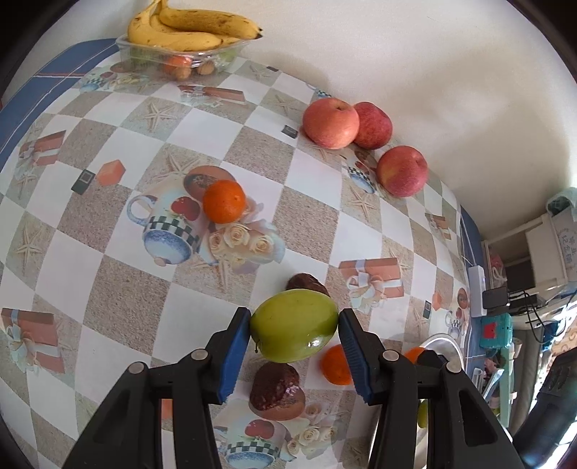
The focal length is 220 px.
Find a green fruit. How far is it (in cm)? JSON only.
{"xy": [293, 324], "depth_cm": 10.2}
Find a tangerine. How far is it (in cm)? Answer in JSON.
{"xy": [225, 199], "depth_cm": 16.0}
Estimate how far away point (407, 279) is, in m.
0.26
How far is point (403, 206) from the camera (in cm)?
31.2
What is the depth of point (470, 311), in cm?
33.2
